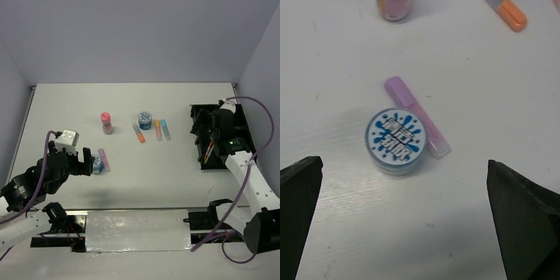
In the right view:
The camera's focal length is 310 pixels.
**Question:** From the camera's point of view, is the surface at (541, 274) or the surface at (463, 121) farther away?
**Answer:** the surface at (463, 121)

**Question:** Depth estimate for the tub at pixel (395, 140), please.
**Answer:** 30.9 centimeters

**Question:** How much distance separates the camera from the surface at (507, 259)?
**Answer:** 11.8 centimeters

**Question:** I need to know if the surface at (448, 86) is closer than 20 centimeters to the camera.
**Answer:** no

